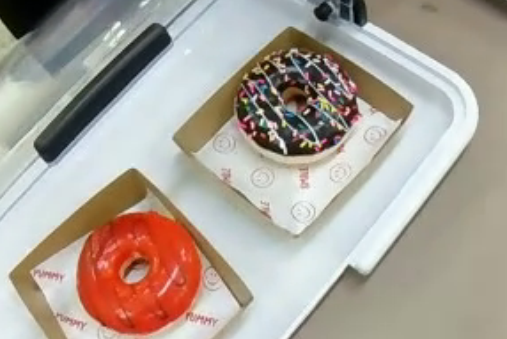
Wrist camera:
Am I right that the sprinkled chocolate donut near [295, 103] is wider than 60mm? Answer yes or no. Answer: Yes.
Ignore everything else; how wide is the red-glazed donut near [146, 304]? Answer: 91mm.
